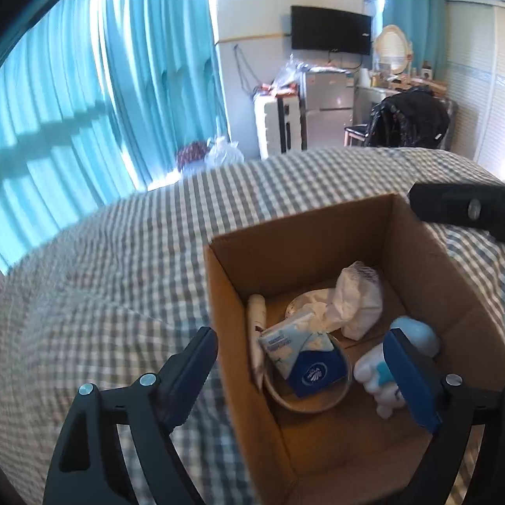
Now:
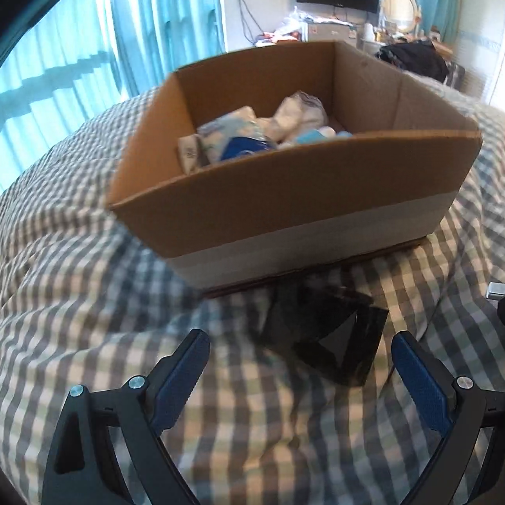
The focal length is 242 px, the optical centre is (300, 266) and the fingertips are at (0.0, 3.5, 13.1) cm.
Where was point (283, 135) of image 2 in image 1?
[343, 324]
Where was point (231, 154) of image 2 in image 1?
[302, 369]
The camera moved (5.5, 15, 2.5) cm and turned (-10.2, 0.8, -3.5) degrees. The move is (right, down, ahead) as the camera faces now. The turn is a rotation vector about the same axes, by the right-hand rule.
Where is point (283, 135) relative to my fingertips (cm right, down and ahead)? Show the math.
In image 1: (343, 324)
Lens distortion: too large to triangulate
Estimated depth ≈ 21.5 cm
Right of the camera ≈ -1.7 cm
Down from the camera ≈ -13.1 cm
From the fingertips = (right, down, depth) - fingertips = (-1.7, -13.1, 21.5) - (0.0, 3.5, 13.1) = (-1.7, -16.6, 8.4) cm
Between the fingers? no
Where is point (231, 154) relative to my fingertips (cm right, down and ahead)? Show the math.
In image 1: (302, 369)
Lens distortion: too large to triangulate
Estimated depth ≈ 18.9 cm
Right of the camera ≈ -6.0 cm
Down from the camera ≈ -9.8 cm
From the fingertips = (right, down, depth) - fingertips = (-6.0, -9.8, 18.9) - (0.0, 3.5, 13.1) = (-6.0, -13.3, 5.8) cm
Between the fingers? no
